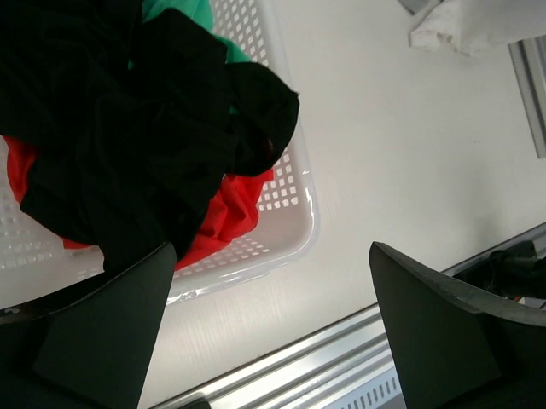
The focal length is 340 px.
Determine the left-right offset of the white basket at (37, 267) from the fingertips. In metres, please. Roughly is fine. 0.21 metres left
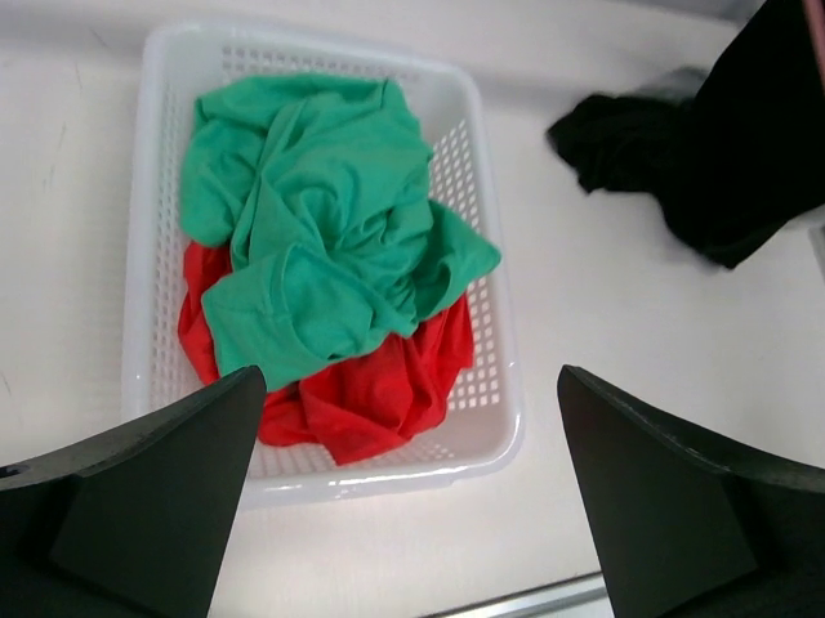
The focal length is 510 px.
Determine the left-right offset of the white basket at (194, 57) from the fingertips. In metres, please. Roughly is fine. 0.17 metres left
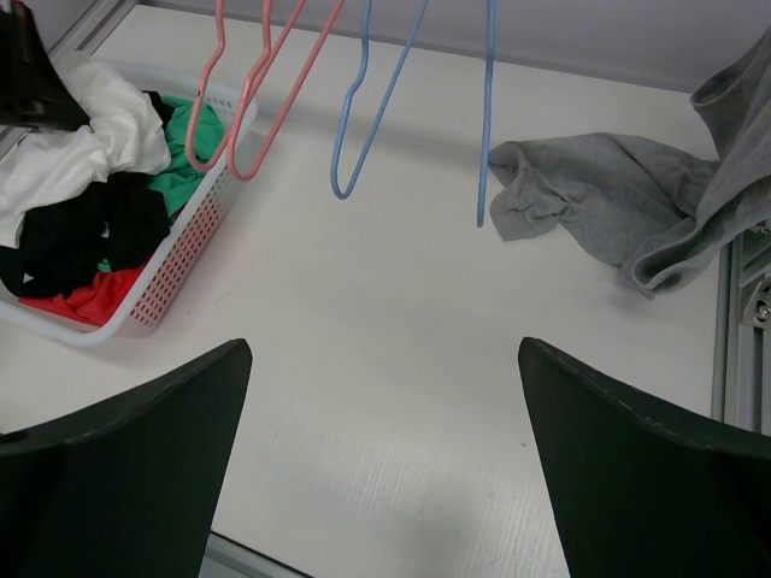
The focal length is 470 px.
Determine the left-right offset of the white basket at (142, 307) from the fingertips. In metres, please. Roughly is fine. 0.26 metres left
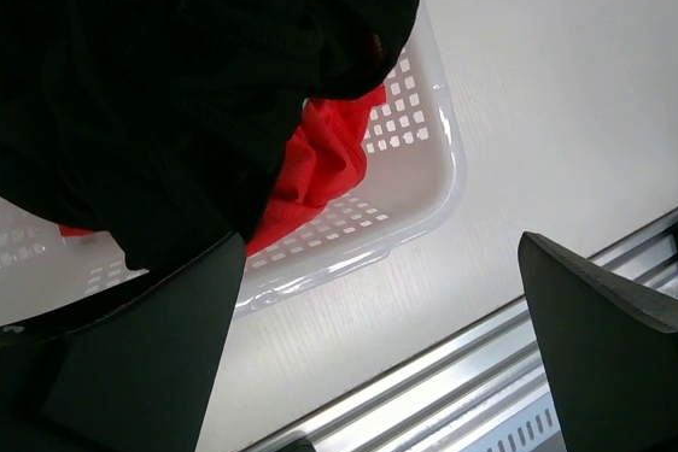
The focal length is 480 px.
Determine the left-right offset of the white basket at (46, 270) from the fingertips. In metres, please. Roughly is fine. 0.20 metres left
